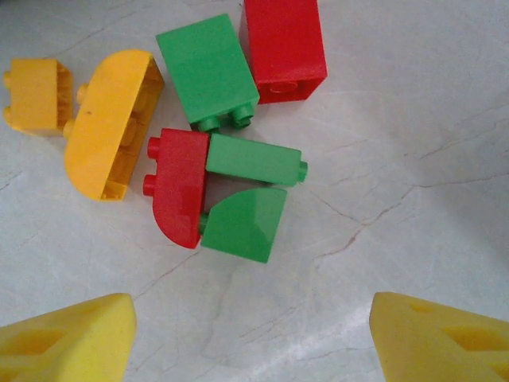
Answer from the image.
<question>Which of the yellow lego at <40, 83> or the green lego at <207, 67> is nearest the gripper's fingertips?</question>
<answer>the green lego</answer>
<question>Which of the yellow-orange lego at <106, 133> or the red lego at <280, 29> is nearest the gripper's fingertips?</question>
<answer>the yellow-orange lego</answer>
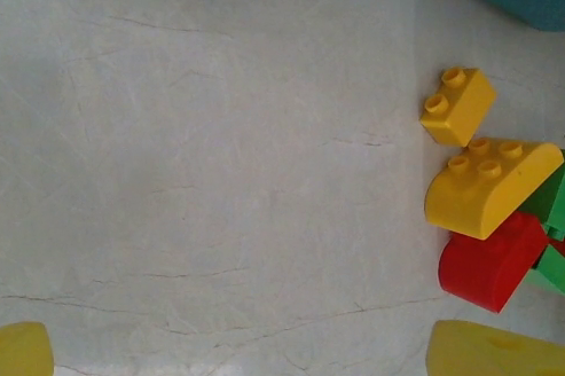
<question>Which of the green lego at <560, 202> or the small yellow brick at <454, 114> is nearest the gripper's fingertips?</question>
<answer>the small yellow brick</answer>
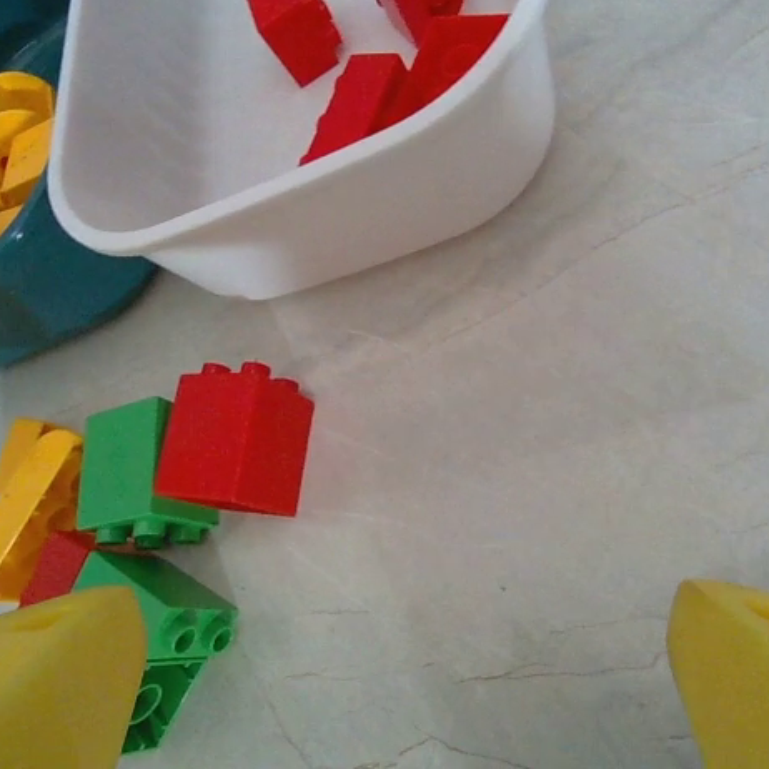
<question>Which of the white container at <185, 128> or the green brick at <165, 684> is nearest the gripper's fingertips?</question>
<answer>the green brick</answer>
